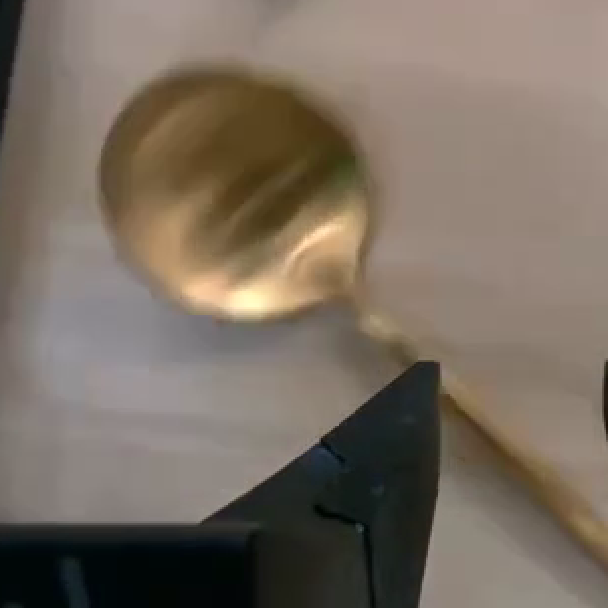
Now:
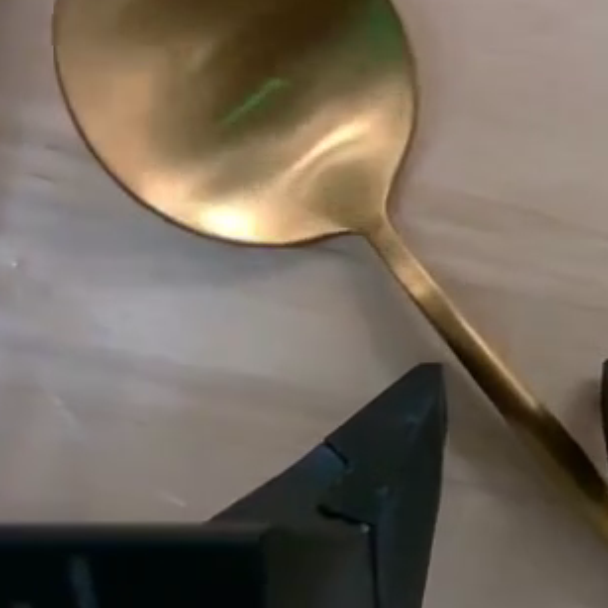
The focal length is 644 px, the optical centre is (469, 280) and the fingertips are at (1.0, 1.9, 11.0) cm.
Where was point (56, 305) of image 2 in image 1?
[92, 381]
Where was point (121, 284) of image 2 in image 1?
[141, 361]
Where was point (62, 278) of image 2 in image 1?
[94, 359]
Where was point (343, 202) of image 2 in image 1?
[326, 277]
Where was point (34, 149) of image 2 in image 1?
[63, 261]
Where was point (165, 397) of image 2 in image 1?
[184, 443]
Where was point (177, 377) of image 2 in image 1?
[194, 430]
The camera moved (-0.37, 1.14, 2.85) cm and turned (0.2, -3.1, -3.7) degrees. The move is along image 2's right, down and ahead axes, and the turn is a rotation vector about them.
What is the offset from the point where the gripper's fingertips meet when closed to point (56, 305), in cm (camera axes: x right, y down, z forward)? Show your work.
Same point in image 1: (92, 381)
Lens distortion: small
Corrected for the turn = (92, 381) rotated by (-0.2, 3.1, 3.7) degrees = (132, 358)
Parallax in x = 132 - 56 = 76 px
Pixels from centre = 132 - 469 = -337 px
Depth = (focal length * move right - pixels from centre * move ahead) / parallax = (644 * (-0.37) - (-337) * 2.85) / 76 = (-238.28 - (-960.45)) / 76 = 722.17 / 76 = 9.5 cm
Right of the camera = (x - centre x) * depth / focal length = (56 - 469) * 9.5 / 644 = -6.1 cm
Down from the camera = (y - centre y) * depth / focal length = (305 - 280) * 9.5 / 644 = 0.4 cm
Offset = (right, down, depth) - fingertips = (-6.1, 0.4, 9.5) - (1.0, 1.9, 11.0) = (-7.1, -1.5, -1.5) cm
Between the fingers? no
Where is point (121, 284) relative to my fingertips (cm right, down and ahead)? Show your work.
Same point in image 1: (141, 361)
Lens distortion: small
Corrected for the turn = (141, 361) rotated by (-0.2, 3.1, 3.7) degrees = (179, 341)
Parallax in x = 179 - 121 = 58 px
Pixels from centre = 179 - 469 = -290 px
Depth = (focal length * move right - pixels from centre * move ahead) / parallax = (644 * (-0.37) - (-290) * 2.85) / 58 = (-238.28 - (-826.5)) / 58 = 588.22 / 58 = 10.1 cm
Right of the camera = (x - centre x) * depth / focal length = (121 - 469) * 10.1 / 644 = -5.5 cm
Down from the camera = (y - centre y) * depth / focal length = (284 - 280) * 10.1 / 644 = 0.1 cm
Offset = (right, down, depth) - fingertips = (-5.5, 0.1, 10.1) - (1.0, 1.9, 11.0) = (-6.5, -1.8, -0.9) cm
Between the fingers? no
